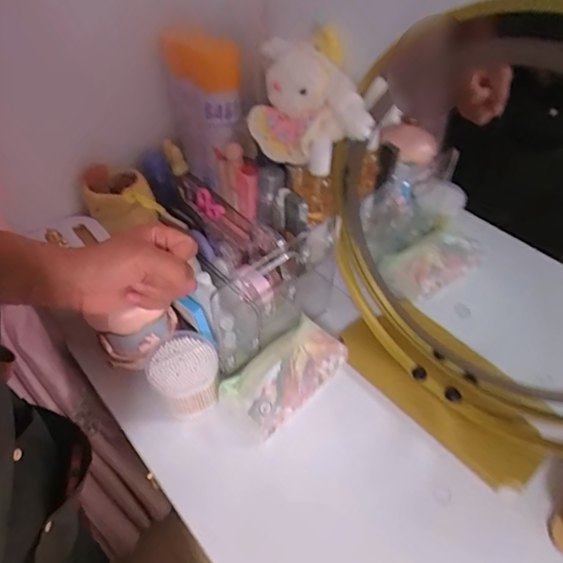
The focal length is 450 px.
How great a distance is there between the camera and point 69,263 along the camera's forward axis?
384mm

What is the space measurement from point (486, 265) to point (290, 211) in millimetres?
407

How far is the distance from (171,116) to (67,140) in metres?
0.158

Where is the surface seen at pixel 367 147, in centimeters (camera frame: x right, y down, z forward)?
(10.6, -16.5, 55.0)

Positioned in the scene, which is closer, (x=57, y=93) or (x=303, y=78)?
(x=303, y=78)

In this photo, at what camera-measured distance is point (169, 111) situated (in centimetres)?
64.4

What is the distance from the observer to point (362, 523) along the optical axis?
0.800m

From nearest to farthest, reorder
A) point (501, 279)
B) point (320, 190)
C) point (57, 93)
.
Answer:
1. point (320, 190)
2. point (57, 93)
3. point (501, 279)

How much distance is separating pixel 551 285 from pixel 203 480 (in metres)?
0.757

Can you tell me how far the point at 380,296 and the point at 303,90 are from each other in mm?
305

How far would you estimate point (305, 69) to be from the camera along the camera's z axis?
1.583ft

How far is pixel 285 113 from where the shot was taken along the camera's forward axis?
51.4cm

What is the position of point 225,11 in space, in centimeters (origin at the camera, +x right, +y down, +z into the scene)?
(-6.8, -33.1, 54.7)

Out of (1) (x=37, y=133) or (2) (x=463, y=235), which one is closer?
(1) (x=37, y=133)

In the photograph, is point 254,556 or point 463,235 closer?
point 463,235

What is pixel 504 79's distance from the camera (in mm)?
559

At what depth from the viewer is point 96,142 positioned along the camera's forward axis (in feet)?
2.181

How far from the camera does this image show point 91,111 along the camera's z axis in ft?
2.124

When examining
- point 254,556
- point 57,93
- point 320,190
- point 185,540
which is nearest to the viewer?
point 320,190

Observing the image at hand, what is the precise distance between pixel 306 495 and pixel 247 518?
0.134 metres

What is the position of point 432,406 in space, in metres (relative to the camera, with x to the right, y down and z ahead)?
(0.204, 0.169, 0.602)

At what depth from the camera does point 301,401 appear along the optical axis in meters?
0.597

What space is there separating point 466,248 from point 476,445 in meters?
0.333
